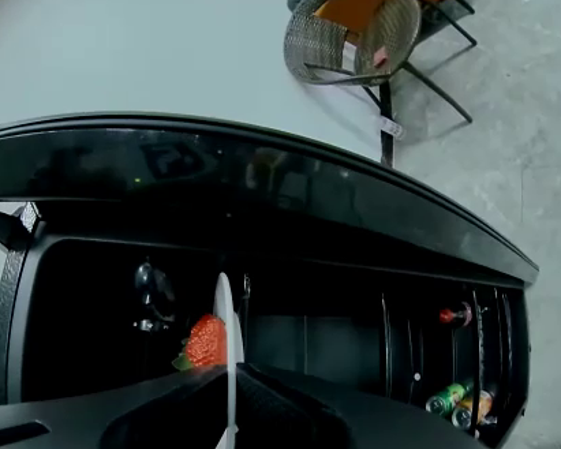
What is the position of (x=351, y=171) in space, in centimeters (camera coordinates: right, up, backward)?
(3.9, 2.9, -11.4)

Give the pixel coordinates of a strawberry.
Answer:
[204,344]

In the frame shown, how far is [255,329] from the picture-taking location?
39.0 centimetres

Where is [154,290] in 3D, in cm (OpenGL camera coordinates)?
(-9.5, -4.8, -13.2)

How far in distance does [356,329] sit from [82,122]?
0.60 metres

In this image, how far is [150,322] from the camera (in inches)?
5.33

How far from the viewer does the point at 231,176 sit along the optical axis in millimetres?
104

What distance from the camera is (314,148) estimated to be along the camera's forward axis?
0.10 m

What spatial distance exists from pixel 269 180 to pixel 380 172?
0.212 ft

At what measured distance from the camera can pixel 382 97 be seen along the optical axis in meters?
0.96

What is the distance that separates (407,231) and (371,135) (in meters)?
0.96

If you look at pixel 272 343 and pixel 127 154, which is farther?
pixel 272 343

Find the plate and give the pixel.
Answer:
(225, 328)

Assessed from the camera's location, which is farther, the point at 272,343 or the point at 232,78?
the point at 232,78

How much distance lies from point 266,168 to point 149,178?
6.1 centimetres

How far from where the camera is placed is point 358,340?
1.559 feet

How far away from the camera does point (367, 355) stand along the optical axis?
1.540ft

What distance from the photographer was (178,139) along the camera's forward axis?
0.09m

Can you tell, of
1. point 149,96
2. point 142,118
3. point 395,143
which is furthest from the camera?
point 395,143
